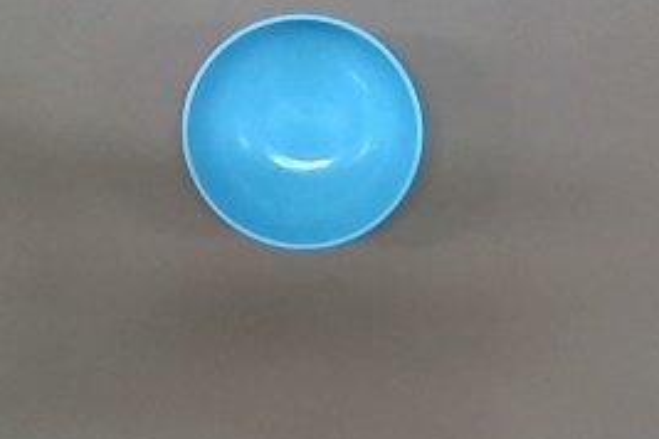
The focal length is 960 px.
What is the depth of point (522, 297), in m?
0.616
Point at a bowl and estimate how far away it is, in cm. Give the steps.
Pixel: (299, 112)
Edge pixels: (183, 131), (423, 131)
Apparent span = 423 − 183 = 240 px
Actual span ≈ 13.6 cm
Distance from the camera = focal length × actual span / apparent span = 960 × 13.6 / 240 = 54.4 cm
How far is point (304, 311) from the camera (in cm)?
61.7
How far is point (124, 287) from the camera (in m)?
0.613
